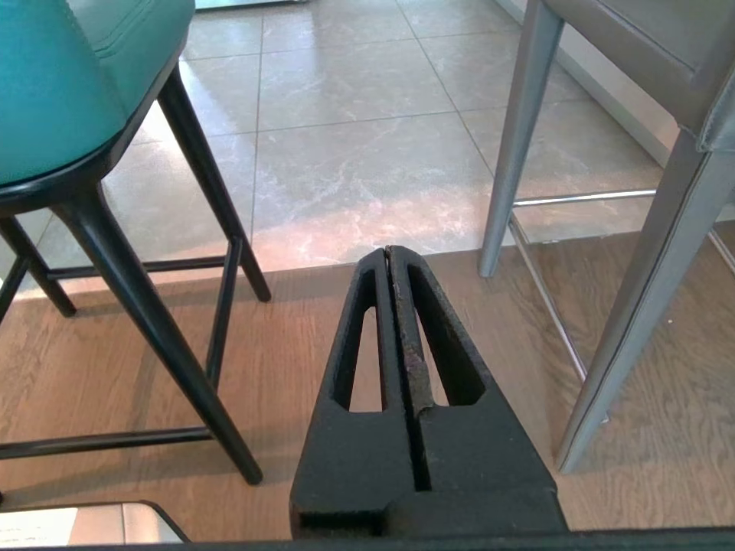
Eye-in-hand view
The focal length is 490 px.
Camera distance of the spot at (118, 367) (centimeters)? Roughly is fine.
87 cm
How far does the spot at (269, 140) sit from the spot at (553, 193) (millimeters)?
768 mm
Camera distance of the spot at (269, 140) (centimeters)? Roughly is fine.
138 cm
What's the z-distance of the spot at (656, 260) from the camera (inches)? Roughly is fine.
18 in
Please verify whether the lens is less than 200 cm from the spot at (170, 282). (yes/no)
Yes
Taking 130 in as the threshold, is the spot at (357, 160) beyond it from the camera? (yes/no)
No
